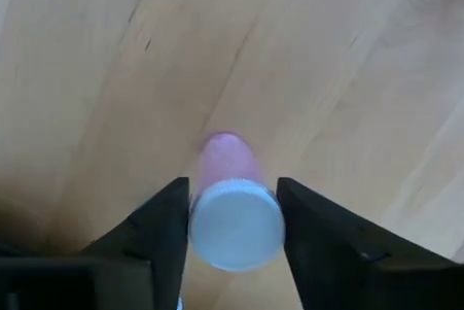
How wide should I open the fingers to get around the white cap at column 236, row 220, in centimetres?
Answer:
about 2.5 centimeters
What is the distance between the camera and the white cap at column 236, row 220, in centimetres?
Answer:
about 9.0 centimeters
